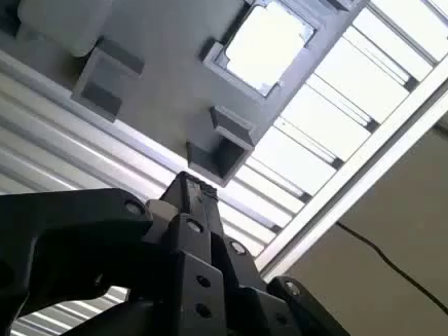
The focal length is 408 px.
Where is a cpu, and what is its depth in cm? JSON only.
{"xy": [265, 47], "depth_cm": 27.3}
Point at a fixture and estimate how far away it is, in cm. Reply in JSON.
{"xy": [158, 28], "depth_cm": 27.9}
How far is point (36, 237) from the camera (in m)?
0.083
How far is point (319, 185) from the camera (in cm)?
35.4
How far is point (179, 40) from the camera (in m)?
0.284
